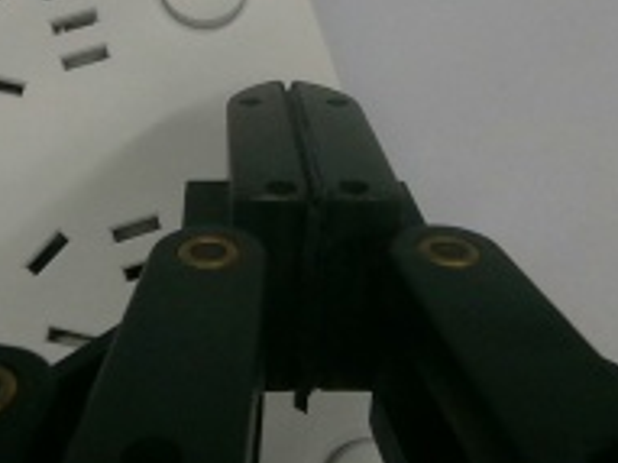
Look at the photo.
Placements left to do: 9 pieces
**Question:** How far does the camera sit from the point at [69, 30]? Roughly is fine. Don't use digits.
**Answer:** One hundred thirteen millimetres.

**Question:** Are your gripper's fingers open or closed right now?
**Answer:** Closed, or very nearly so.

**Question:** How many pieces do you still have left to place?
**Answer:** I have 9 pieces left to place.

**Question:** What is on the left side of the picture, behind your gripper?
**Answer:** It is a pale, flat surface with short dark slot-like marks on it.

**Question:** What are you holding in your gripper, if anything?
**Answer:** I can't see any clear object held in my gripper.

